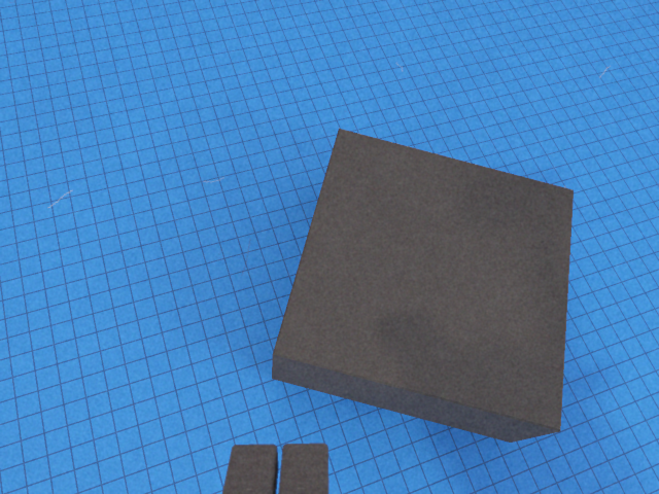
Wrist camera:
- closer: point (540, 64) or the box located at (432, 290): the box located at (432, 290)
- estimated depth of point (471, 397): 9.5 inches
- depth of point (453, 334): 10.0 inches
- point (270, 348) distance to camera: 11.8 inches
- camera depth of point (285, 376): 10.9 inches
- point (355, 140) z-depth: 11.5 inches
